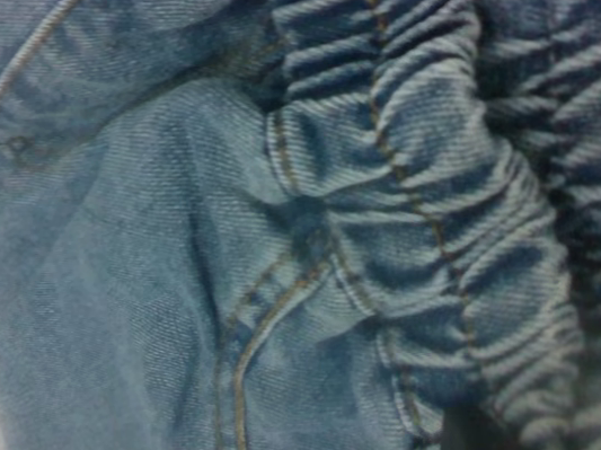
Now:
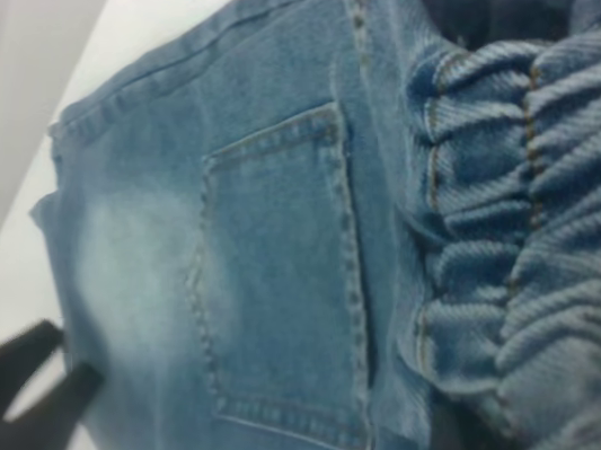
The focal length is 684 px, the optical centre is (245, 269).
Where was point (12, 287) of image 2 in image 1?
out of view
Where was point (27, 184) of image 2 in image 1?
out of view
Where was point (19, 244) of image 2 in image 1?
out of view
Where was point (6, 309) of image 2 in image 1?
out of view
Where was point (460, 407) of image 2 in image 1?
on the gripper
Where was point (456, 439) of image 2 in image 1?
on the gripper
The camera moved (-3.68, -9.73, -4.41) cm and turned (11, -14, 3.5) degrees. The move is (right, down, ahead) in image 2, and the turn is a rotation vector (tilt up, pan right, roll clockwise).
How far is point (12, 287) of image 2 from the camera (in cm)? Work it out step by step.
In image 1: out of view, so can't triangulate
Depth ≈ 74.1 cm
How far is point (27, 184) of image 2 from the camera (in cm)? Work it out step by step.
In image 1: out of view, so can't triangulate
Depth ≈ 63.2 cm
